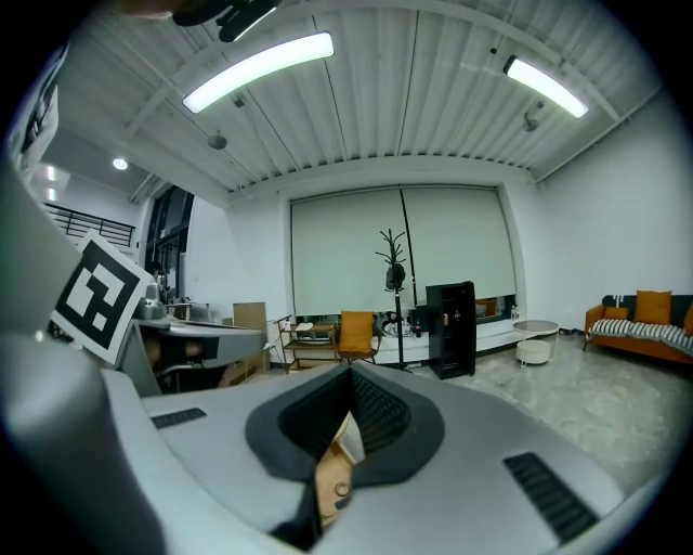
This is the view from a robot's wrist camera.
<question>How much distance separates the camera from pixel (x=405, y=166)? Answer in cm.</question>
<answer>190.7 centimeters</answer>
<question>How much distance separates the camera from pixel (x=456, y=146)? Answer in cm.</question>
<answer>164.2 centimeters</answer>
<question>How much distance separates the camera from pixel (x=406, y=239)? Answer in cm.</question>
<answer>215.3 centimeters</answer>
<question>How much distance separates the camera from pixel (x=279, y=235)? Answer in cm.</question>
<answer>220.0 centimeters</answer>
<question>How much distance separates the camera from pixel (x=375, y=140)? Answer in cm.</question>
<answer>168.0 centimeters</answer>
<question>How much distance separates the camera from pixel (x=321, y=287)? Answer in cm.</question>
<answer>226.9 centimeters</answer>
